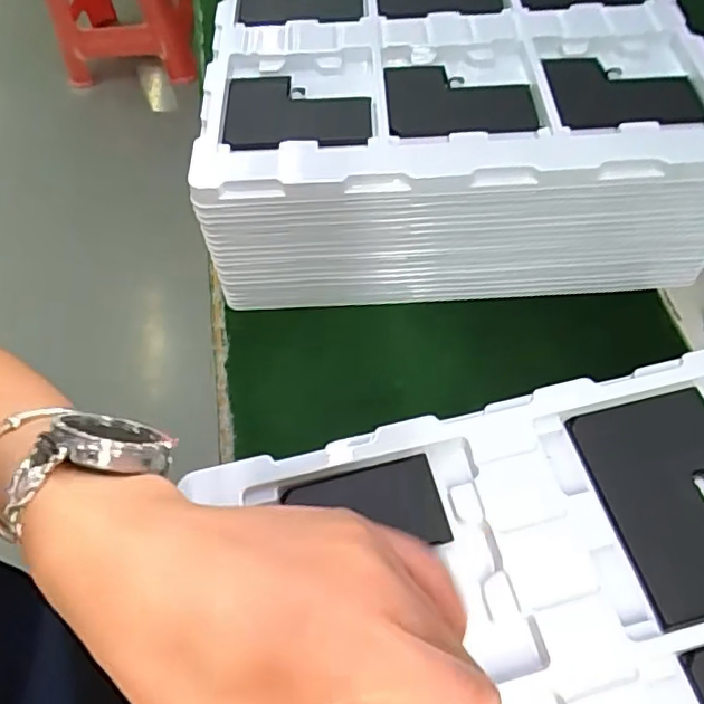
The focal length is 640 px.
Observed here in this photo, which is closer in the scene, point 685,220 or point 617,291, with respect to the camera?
point 685,220

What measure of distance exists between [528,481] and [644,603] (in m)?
0.061

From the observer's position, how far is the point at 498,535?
0.850 ft

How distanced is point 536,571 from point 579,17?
14.49 inches

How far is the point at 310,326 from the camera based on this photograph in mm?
441

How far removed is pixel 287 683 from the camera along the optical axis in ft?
0.575

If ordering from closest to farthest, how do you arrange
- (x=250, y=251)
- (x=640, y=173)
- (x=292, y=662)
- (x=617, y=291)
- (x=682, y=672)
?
(x=292, y=662) < (x=682, y=672) < (x=640, y=173) < (x=250, y=251) < (x=617, y=291)

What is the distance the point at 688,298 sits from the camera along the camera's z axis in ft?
1.394

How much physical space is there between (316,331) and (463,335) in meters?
0.101

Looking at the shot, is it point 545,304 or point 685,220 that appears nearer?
point 685,220

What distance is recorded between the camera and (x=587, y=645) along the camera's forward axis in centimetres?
23.8

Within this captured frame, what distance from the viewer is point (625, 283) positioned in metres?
0.427

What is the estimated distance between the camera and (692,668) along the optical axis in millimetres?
239

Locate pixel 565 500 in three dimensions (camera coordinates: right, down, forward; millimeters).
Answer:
(90, 62, 271)

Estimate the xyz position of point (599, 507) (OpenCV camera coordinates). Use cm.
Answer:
(10.4, 6.5, 27.2)

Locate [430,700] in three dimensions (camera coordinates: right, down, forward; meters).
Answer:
(0.020, 0.089, 0.169)

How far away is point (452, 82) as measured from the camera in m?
0.399

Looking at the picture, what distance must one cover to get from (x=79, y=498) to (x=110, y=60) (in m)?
1.950

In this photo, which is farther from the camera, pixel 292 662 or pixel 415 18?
pixel 415 18

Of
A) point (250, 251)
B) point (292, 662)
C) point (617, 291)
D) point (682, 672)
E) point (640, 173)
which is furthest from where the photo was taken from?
point (617, 291)

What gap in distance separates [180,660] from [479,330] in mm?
310

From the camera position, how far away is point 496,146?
1.192 ft

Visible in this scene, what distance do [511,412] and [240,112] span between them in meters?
0.247
